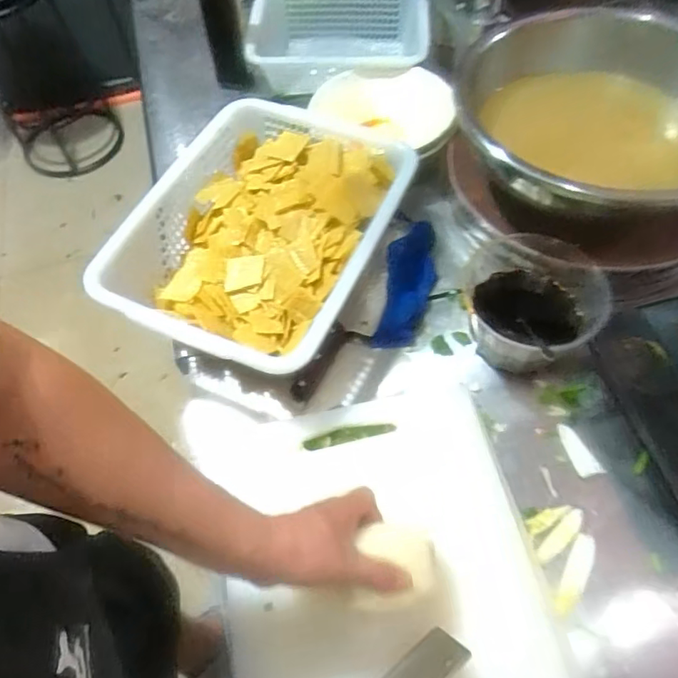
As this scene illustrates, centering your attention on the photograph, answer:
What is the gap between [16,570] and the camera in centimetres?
25.7

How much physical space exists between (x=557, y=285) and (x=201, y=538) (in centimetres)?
51.4

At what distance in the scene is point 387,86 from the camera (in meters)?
0.890

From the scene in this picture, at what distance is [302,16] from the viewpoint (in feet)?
3.269

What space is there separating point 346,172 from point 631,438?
0.482 meters

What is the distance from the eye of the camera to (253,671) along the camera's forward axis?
0.516 meters

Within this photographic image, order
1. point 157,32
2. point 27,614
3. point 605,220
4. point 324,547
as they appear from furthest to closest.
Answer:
point 157,32
point 605,220
point 324,547
point 27,614

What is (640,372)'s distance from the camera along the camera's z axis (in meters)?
0.618

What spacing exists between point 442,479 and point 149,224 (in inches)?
18.68

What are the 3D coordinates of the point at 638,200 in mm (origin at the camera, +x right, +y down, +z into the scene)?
(316, -146, 590)

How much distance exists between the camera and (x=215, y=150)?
0.773 m

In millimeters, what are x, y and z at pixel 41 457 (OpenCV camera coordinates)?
(-187, 75, 352)

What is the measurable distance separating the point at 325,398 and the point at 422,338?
5.91 inches

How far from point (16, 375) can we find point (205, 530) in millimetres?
173

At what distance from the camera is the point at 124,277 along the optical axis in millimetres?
688

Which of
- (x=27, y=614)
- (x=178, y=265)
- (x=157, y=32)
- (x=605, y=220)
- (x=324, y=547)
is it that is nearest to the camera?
(x=27, y=614)

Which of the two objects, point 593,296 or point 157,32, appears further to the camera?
point 157,32

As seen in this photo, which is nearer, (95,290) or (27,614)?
(27,614)

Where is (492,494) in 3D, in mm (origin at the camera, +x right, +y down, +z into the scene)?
(166, 170, 609)

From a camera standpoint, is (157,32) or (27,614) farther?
(157,32)

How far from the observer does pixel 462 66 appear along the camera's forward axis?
2.452ft

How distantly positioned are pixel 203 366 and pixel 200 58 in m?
0.644

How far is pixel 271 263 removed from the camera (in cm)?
68.4
